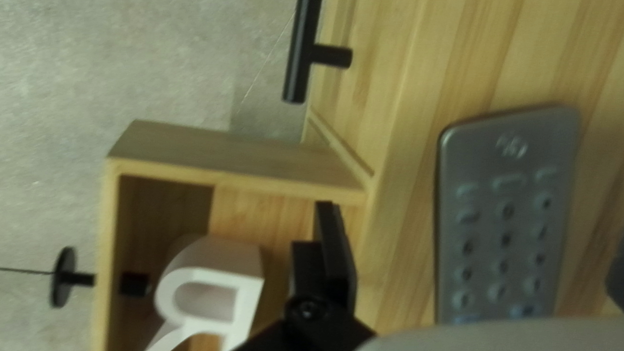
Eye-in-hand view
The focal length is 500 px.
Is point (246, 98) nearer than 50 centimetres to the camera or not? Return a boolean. True
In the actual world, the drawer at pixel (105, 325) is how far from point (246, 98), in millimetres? 187 millimetres
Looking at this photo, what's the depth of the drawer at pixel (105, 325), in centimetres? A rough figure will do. 22 centimetres
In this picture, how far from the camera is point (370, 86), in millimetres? 240 millimetres
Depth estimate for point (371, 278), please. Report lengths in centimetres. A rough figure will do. 23 centimetres
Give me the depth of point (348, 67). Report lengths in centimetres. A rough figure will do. 27 centimetres
